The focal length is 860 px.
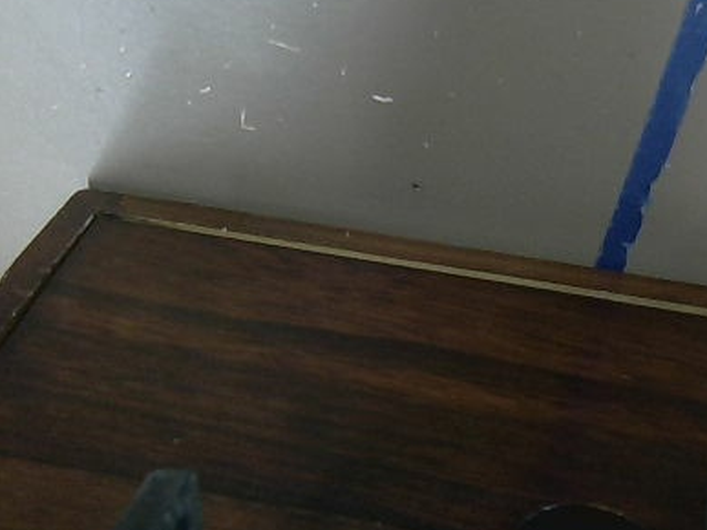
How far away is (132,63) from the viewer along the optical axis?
0.268m

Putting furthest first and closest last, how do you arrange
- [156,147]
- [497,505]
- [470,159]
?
[156,147] > [470,159] > [497,505]

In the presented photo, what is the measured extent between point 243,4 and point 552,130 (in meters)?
0.098

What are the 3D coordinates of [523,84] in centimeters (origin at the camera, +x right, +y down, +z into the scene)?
(5.0, -5.2, 24.7)

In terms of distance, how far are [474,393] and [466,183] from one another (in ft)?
0.237

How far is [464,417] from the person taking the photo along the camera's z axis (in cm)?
22.6

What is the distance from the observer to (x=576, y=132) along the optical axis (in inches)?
9.95

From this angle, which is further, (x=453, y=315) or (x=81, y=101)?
(x=81, y=101)

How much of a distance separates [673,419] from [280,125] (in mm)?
146

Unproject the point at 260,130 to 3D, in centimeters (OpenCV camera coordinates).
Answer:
(-3.0, -4.3, 27.4)

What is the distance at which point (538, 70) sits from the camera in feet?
0.799

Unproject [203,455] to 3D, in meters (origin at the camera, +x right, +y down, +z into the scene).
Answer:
(-0.037, 0.047, 0.212)

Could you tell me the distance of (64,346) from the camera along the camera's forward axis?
24.0 cm

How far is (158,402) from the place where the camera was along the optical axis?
22.5cm

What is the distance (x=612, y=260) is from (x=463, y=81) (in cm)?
8.0

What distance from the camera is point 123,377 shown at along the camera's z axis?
0.232 m

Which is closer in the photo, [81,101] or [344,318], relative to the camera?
[344,318]

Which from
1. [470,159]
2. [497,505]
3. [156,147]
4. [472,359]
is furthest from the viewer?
[156,147]

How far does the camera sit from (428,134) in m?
0.263

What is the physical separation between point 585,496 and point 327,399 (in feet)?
0.231

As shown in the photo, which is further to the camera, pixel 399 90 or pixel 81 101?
pixel 81 101

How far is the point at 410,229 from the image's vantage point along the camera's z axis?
287 mm

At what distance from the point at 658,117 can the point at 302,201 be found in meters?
0.116
